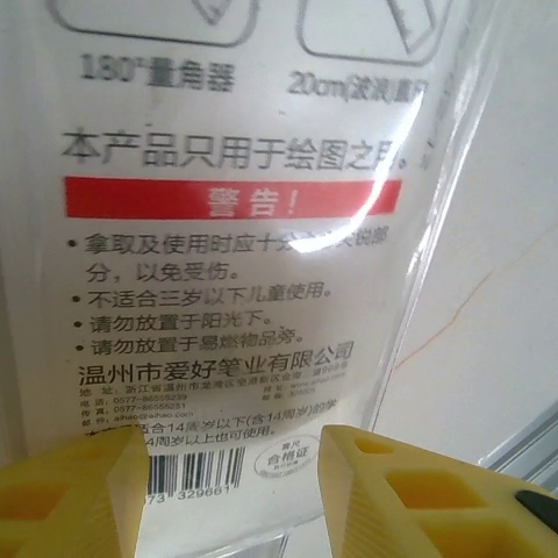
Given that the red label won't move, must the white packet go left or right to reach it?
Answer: left
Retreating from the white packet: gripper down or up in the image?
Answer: down
